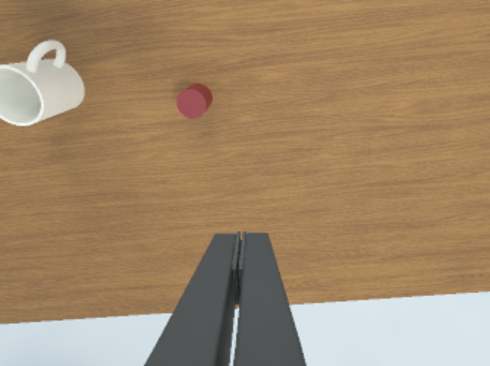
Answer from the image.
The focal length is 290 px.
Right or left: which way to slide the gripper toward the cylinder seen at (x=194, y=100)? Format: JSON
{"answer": "left"}

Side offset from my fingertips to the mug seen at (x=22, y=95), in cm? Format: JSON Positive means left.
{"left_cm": 31.3}

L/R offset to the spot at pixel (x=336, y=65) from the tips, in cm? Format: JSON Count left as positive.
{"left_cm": -10.5}

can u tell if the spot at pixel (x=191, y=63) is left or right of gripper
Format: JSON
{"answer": "left"}

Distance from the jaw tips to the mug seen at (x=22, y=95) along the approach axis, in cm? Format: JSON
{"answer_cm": 30.8}

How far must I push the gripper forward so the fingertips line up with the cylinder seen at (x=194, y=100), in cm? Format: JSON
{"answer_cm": 29.1}

